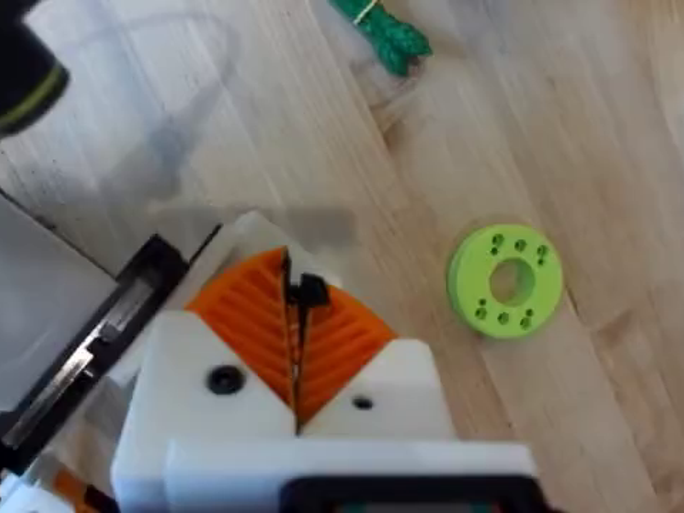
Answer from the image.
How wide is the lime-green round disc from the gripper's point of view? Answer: 3.5 in
